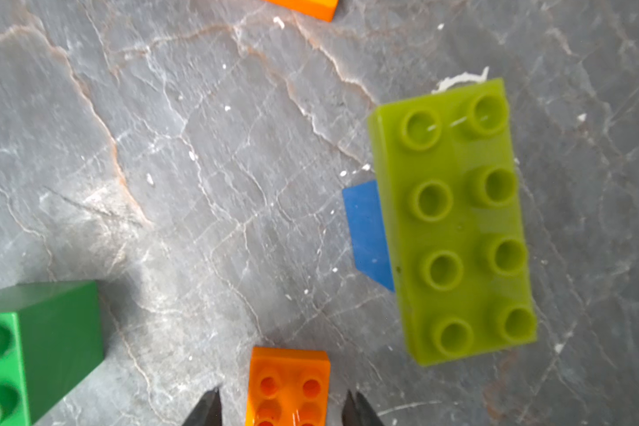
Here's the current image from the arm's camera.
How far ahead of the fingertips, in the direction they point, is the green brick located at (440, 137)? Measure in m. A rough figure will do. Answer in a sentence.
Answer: To be level with the green brick located at (440, 137), the gripper must still advance 0.01 m.
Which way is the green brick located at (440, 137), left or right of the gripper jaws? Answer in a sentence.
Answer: The side of the gripper that the green brick located at (440, 137) is on is the right.
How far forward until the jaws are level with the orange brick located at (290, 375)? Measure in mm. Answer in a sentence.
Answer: Ignoring sideways offset, the orange brick located at (290, 375) is ahead of the fingertips along the approach axis by 17 mm.
